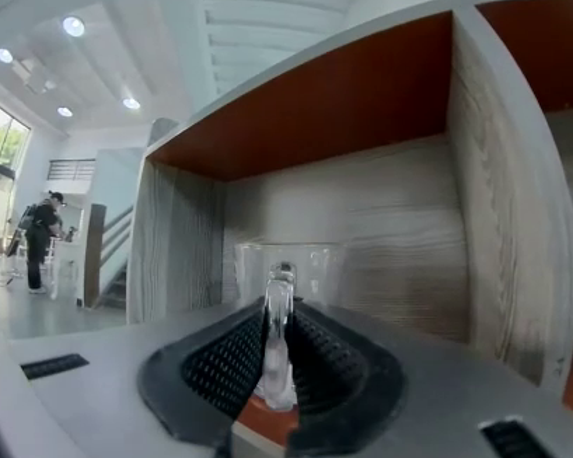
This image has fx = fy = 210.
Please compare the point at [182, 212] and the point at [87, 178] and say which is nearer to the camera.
the point at [182, 212]
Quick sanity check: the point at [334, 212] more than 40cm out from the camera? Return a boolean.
false
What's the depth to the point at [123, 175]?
~282.1cm
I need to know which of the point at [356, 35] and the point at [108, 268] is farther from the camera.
the point at [108, 268]
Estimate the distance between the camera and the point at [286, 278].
~11.4cm
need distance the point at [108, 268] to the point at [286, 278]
~343.6cm
